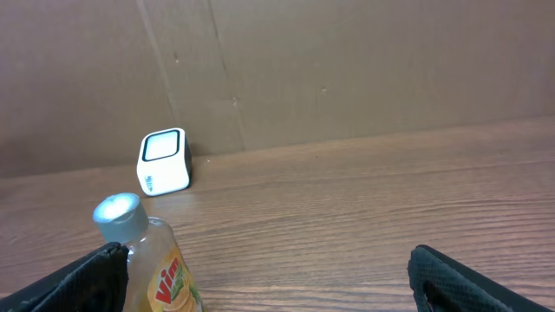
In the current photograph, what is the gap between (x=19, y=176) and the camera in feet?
2.545

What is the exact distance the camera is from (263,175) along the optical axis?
534 mm

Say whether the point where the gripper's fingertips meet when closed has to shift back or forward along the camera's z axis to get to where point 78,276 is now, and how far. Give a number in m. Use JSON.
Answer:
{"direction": "back", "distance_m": 0.024}

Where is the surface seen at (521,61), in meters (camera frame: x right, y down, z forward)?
(0.450, -0.169, 0.508)

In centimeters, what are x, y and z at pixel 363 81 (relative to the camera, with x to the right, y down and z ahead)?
(17.7, -14.5, 56.0)

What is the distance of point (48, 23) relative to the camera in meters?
0.592

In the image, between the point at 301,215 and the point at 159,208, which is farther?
the point at 159,208

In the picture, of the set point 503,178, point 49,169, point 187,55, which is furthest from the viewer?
point 49,169

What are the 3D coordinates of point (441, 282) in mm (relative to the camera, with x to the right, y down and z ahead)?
(46, 35, 77)

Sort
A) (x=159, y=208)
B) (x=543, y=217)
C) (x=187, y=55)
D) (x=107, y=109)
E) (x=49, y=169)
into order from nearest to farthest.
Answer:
1. (x=543, y=217)
2. (x=159, y=208)
3. (x=187, y=55)
4. (x=107, y=109)
5. (x=49, y=169)

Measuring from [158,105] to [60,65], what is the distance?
238 millimetres

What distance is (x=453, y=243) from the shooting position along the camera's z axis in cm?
31.3

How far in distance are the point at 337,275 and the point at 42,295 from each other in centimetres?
28.7

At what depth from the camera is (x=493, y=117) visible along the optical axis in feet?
1.826

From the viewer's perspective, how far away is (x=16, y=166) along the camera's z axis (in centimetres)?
77.7

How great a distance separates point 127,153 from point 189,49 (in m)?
0.320

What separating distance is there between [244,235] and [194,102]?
0.356m

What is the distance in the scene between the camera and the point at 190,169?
0.576 metres

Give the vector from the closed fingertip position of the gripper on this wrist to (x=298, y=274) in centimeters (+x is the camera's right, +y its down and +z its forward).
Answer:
(2.7, 9.9, 21.8)

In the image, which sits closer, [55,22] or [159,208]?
[159,208]

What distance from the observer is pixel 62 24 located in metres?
0.589

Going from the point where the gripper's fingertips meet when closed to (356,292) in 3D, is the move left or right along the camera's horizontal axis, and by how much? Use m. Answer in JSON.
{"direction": "right", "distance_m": 0.082}

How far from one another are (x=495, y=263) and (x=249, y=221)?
0.293m

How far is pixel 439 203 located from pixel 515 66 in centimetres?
34.6

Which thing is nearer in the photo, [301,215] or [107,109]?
[301,215]

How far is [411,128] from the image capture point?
0.587 meters

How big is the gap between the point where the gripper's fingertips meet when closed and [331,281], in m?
0.234
